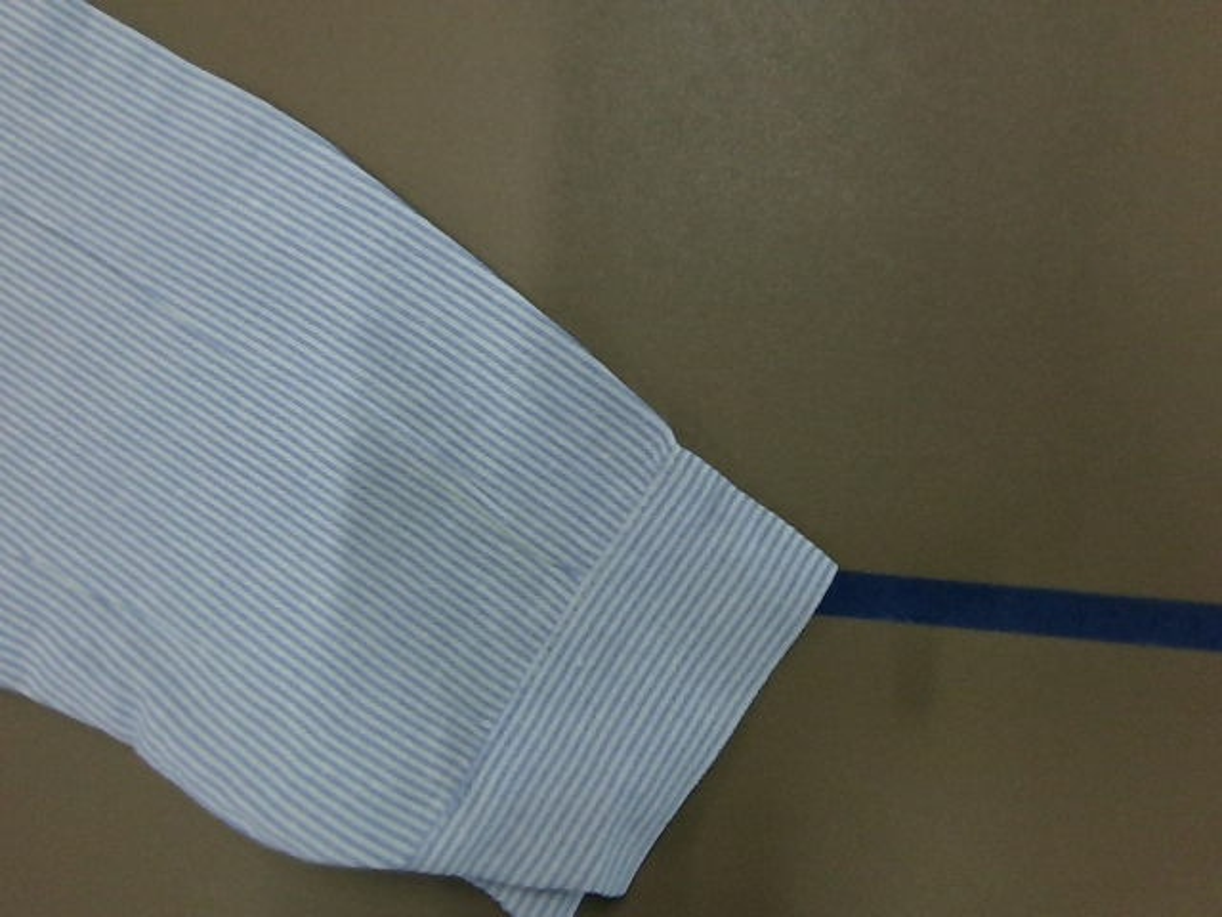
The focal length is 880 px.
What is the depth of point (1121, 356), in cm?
18.7
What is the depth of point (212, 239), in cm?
20.3
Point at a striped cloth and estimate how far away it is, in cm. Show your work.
Location: (354, 549)
Endpoints: (118, 738), (450, 241)
Size in the image = √((450 − 118)² + (738 − 241)²) = 598 px
True size ≈ 13.5 cm
Distance = focal length × true size / size in the image = 880 × 13.5 / 598 = 19.9 cm
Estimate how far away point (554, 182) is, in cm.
19.7
